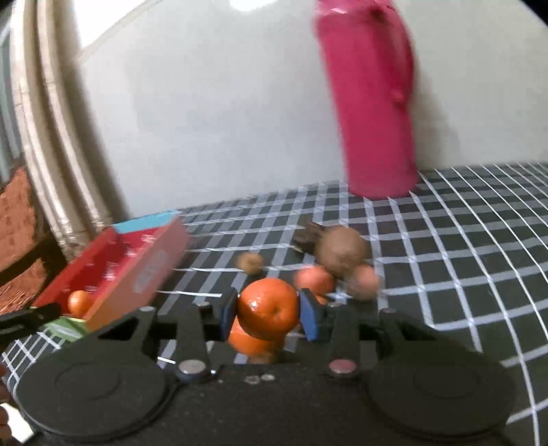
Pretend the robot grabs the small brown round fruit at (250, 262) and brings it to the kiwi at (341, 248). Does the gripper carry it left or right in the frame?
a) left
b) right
b
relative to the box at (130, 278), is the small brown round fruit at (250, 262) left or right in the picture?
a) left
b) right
b
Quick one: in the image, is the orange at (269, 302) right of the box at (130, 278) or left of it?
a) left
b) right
b
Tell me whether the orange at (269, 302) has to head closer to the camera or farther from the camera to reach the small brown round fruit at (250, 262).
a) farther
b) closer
a
